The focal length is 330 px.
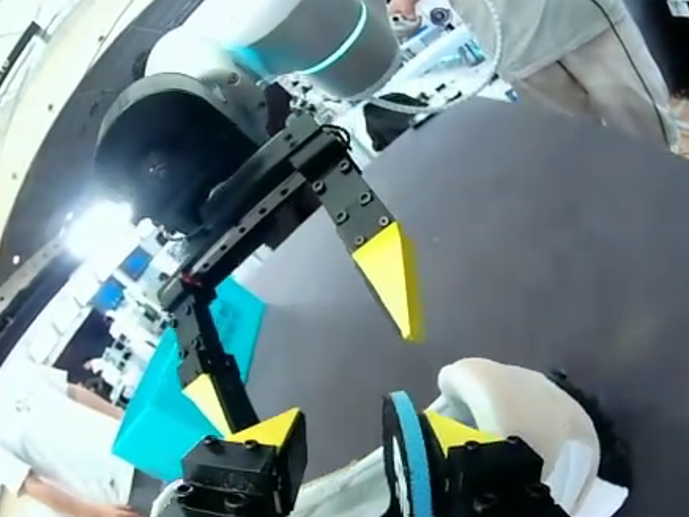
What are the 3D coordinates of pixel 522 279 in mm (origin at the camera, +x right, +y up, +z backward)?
(148, -16, -249)

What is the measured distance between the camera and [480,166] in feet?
1.395

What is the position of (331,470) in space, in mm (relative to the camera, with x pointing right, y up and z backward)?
(-14, -192, -260)

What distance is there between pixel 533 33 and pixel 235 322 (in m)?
0.827

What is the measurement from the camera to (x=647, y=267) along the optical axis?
0.160 m

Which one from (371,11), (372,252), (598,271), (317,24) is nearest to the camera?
(372,252)

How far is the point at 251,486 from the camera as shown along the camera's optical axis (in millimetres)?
65

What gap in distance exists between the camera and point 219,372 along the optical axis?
0.475ft

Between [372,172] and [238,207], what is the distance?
25.92 inches

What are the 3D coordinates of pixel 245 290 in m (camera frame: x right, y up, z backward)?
(-0.215, -0.067, -0.699)

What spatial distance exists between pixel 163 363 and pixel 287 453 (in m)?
0.806

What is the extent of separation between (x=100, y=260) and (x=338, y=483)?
22.725ft

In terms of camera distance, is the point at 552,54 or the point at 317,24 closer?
the point at 317,24

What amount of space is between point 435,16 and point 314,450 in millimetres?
4979

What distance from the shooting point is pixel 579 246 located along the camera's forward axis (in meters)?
0.221

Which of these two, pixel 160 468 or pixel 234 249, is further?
pixel 160 468

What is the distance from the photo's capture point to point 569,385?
161 millimetres

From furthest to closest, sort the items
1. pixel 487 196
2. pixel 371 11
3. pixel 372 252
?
1. pixel 487 196
2. pixel 371 11
3. pixel 372 252

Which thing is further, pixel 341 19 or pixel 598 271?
pixel 341 19

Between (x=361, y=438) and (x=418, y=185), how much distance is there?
0.407m

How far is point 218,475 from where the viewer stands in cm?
6.7

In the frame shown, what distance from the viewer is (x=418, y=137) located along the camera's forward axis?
2.341ft

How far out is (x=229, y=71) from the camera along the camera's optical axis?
0.196 m
